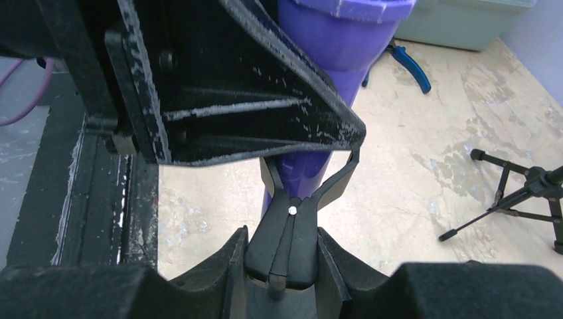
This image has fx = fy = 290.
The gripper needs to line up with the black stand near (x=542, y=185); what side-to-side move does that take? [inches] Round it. 11 in right, more or less.
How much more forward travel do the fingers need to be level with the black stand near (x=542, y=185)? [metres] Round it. 0.13 m along the approach axis.
